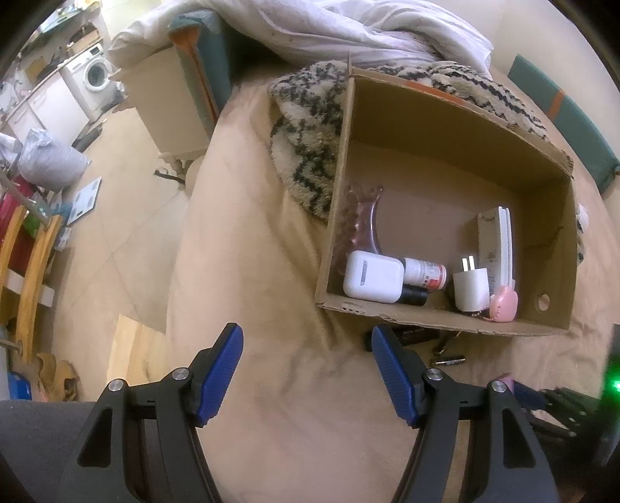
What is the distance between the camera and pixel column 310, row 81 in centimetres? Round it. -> 29 centimeters
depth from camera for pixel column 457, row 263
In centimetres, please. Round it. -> 24 centimeters
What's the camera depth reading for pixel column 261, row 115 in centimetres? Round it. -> 35 centimeters
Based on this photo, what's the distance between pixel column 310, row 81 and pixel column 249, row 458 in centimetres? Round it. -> 49 centimeters
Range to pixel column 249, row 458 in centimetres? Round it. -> 17 centimeters
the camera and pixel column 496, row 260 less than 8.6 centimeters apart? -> nope
